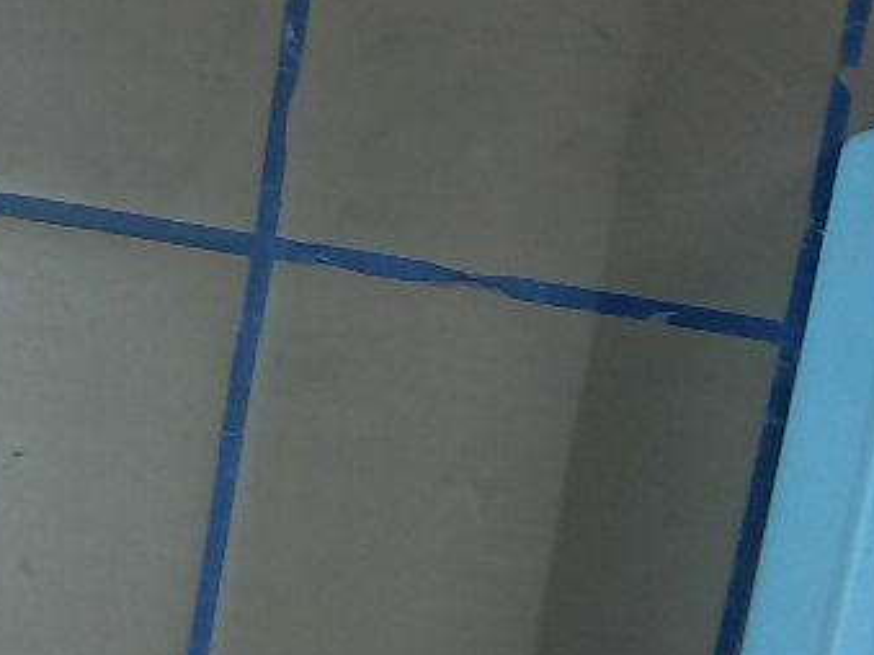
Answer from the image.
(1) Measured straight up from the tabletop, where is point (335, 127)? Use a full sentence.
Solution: Measured up from the tabletop, point (335, 127) is at 0.0 centimetres.
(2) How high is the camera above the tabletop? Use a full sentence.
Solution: The lens's height over the tabletop is 52.5 centimetres.
